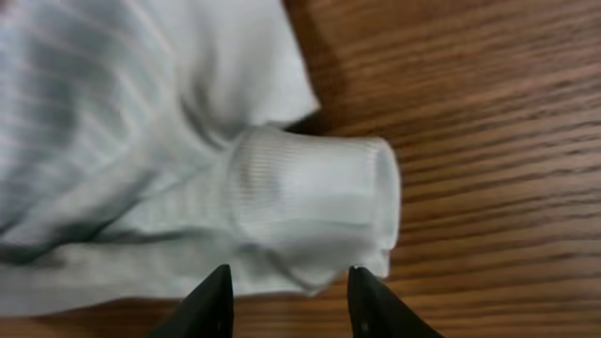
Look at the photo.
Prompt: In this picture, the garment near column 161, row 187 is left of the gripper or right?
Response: left

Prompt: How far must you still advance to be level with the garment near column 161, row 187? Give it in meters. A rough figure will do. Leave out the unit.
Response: 0.03

